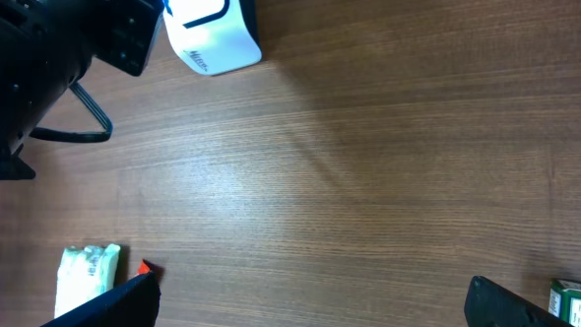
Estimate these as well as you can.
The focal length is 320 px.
For the hand to aim right at the green-bordered box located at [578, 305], up or down according to its camera?
=> down
What lateral correction lines the TCP up with the green-bordered box in centimeters? Digits only. Count right as positive.
=> 19.0
Forward gap along the approach axis between gripper tips and the green-bordered box in centimeters? Digits only.
=> 9.6
